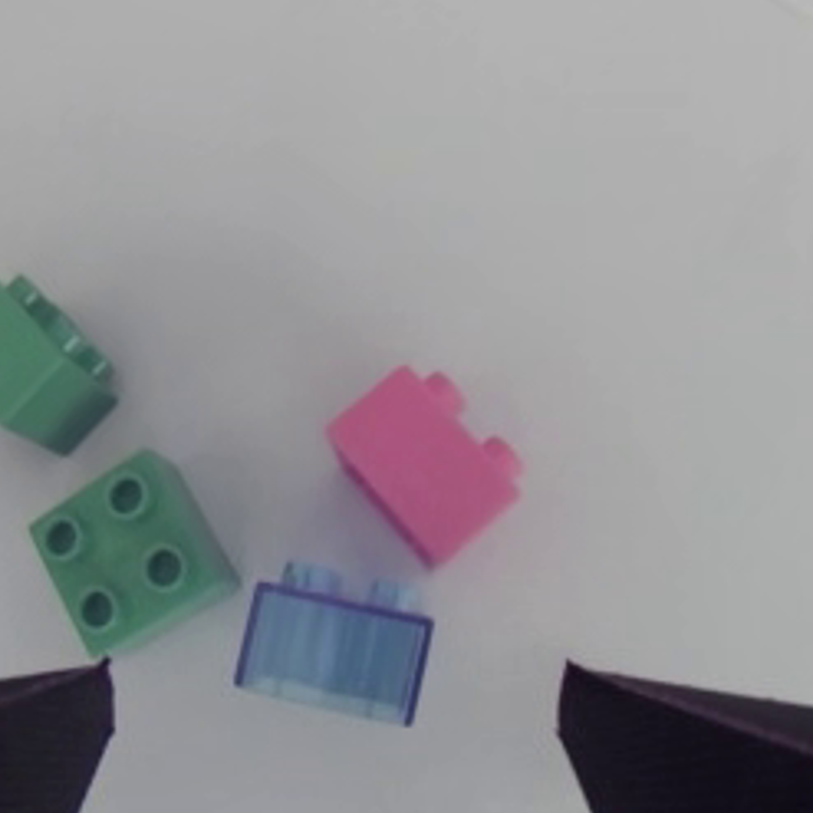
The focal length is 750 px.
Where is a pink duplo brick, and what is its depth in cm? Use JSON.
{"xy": [429, 475], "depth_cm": 12.9}
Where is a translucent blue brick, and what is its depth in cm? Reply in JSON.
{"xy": [334, 650], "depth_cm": 12.5}
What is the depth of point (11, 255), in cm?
17.7
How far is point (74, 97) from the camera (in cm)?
18.4
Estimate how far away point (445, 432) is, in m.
0.130
